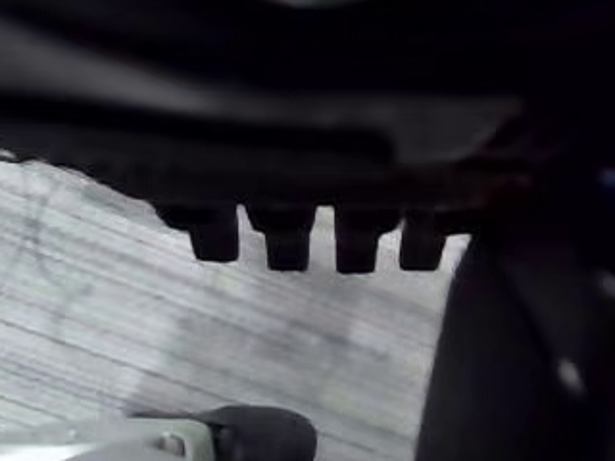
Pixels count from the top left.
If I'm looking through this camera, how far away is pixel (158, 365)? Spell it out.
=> Six hundred eleven millimetres.
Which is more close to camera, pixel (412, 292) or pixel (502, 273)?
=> Pixel (502, 273).
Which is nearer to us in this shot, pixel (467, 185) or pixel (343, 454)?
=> Pixel (467, 185).
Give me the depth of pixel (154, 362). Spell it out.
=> Six hundred eleven millimetres.
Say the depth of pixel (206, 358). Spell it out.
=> Six hundred nineteen millimetres.
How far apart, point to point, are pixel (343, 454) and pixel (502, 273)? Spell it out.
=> Six hundred five millimetres.
